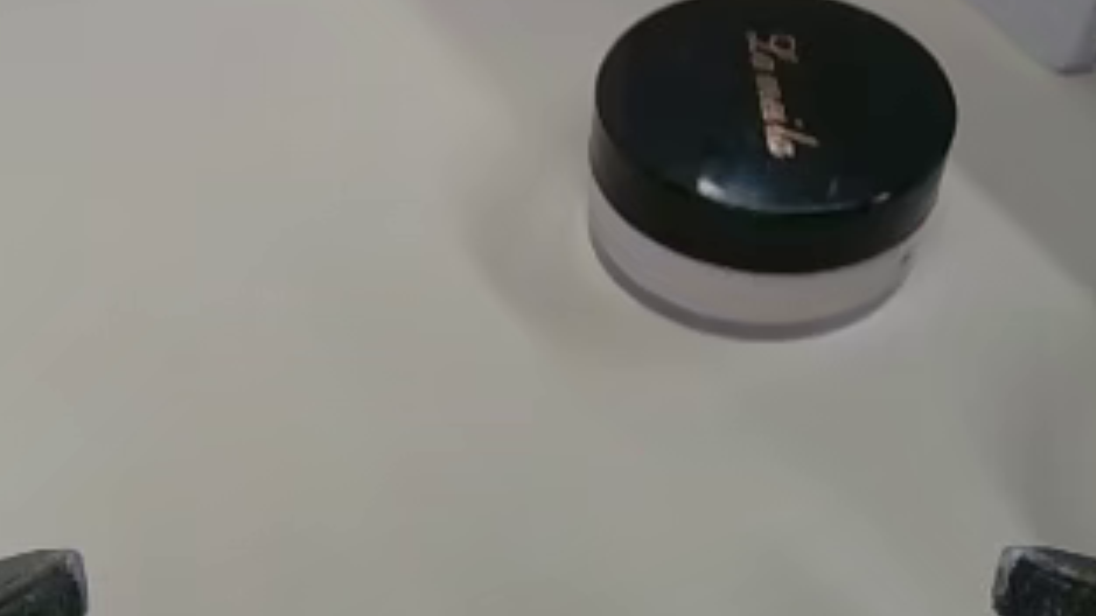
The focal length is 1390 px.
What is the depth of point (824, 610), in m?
0.178
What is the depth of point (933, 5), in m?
0.255
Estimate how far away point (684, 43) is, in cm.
21.2
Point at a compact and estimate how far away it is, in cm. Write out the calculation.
Pixel: (775, 131)
Edge pixels: (593, 162), (943, 162)
Size in pixels = 943 - 593 = 350 px
Physical size ~ 5.0 cm
Depth = focal length * physical size / size in pixels = 1390 * 5.0 / 350 = 19.9 cm
